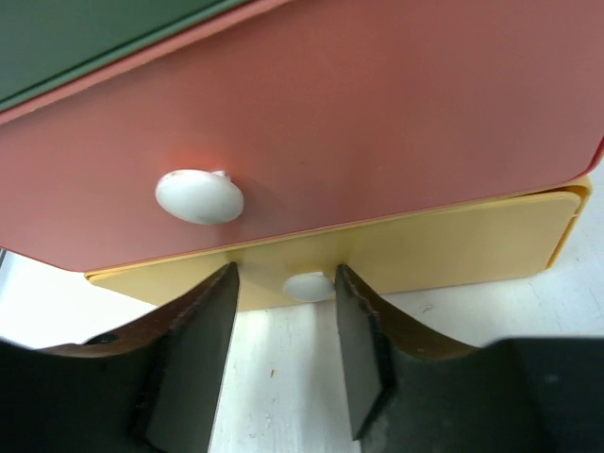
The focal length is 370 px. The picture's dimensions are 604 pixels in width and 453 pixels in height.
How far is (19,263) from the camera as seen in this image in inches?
12.39

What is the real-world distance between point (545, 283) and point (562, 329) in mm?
19

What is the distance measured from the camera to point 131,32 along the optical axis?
55 millimetres

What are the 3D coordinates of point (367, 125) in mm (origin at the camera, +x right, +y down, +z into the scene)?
(13, -21, 73)

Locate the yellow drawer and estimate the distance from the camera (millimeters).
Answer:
(472,237), 117 millimeters

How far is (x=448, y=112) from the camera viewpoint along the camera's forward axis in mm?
69

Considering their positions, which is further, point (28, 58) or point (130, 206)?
point (130, 206)

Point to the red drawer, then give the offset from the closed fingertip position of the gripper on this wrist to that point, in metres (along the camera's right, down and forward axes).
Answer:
(377,113), offset (0.021, -0.039, -0.079)

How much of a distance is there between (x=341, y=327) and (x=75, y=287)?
0.231 metres

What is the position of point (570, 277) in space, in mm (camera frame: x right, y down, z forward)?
(110, 19, 150)

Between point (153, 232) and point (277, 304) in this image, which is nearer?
point (153, 232)

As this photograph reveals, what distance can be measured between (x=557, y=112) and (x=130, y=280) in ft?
0.502

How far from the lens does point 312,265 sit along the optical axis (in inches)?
5.57

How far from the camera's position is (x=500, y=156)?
0.080 meters

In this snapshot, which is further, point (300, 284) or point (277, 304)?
point (277, 304)

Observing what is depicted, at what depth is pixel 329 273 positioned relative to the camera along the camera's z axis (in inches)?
5.82

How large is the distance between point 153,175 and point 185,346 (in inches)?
1.62

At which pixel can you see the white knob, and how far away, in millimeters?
[309, 286], 148 millimeters

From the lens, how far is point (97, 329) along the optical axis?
0.243m

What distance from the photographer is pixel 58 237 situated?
0.121m
